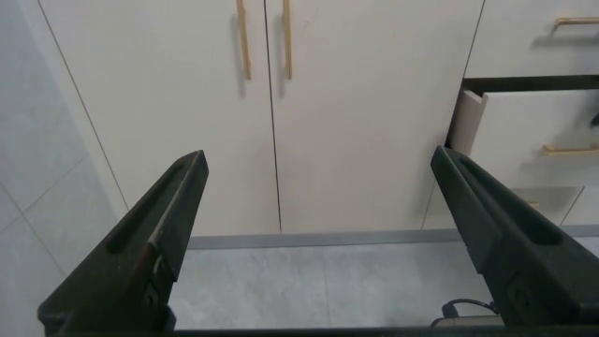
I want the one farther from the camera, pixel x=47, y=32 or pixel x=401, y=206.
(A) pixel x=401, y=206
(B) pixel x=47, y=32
(A) pixel x=401, y=206
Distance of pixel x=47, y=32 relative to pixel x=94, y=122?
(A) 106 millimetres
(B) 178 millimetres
(B) 178 millimetres
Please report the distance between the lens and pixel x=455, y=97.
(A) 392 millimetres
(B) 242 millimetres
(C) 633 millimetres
(C) 633 millimetres
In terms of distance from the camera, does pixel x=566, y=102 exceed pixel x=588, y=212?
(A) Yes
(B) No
(B) No
